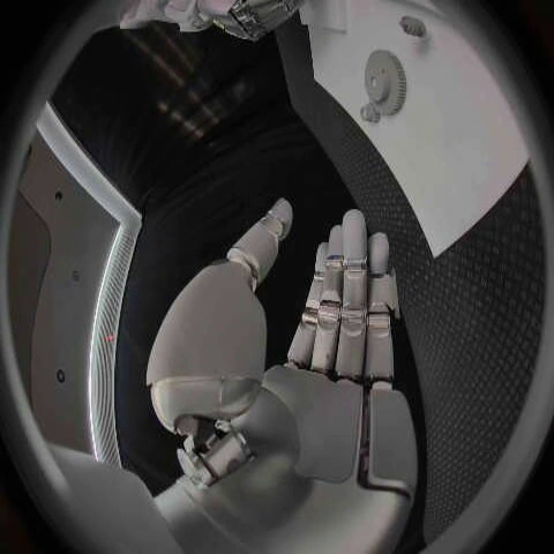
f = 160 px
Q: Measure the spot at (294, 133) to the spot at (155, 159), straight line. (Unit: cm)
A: Roughly 124.7 cm.
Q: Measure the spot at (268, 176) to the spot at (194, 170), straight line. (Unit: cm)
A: Roughly 81.9 cm.
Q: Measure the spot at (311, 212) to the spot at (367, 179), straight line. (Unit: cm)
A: Roughly 49.8 cm.
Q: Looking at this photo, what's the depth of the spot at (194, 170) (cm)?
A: It's about 118.5 cm away.
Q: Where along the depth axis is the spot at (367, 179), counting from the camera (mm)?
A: Roughly 223 mm from the viewpoint.
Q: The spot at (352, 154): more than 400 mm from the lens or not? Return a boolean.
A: False
